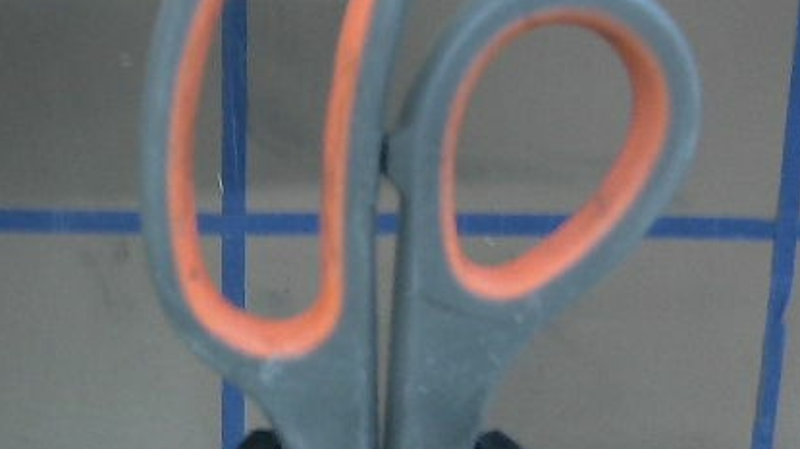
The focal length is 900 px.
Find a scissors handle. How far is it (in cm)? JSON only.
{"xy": [305, 365], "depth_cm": 13.0}
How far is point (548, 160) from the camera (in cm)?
37.7
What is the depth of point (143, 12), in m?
0.358
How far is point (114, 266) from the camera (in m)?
0.376
